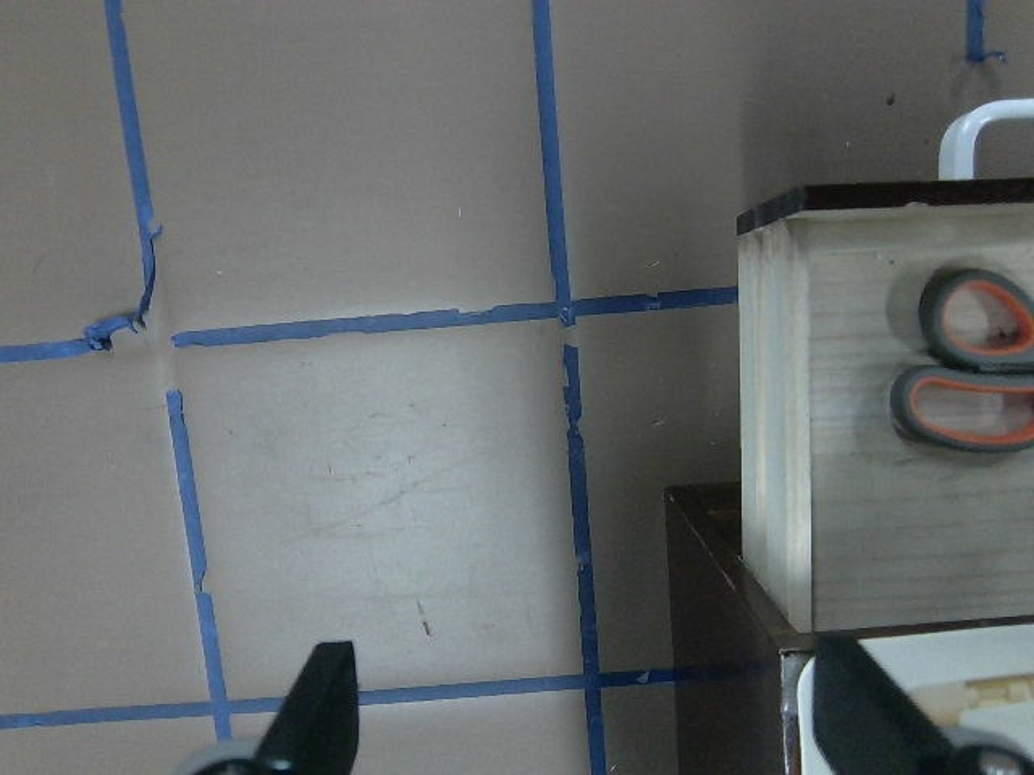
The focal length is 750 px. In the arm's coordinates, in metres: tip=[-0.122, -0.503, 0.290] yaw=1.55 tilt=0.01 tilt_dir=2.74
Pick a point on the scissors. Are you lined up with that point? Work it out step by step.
Scissors: at (992, 367)
Spot straight below the gripper: (543, 434)
Gap right in the image ≈ 0.191 m
Gap up in the image ≈ 0.047 m
Image right, in the arm's axes = (cos(yaw), sin(yaw)) = (cos(1.55), sin(1.55)) = (0.021, 1.000)
Image up, in the arm's axes = (-sin(yaw), cos(yaw)) = (-1.000, 0.021)
Move = gap right × image right + gap up × image up = 0.191 × (0.021, 1.000) + 0.047 × (-1.000, 0.021) = (-0.043, 0.192) m
Goal = tip + move = (-0.122, -0.503) + (-0.043, 0.192) = (-0.165, -0.311) m
Length of the move = √((-0.043)² + 0.192²) = 0.197 m
Lined up (within 0.02 m)? 0.197 ≥ 0.02, so no
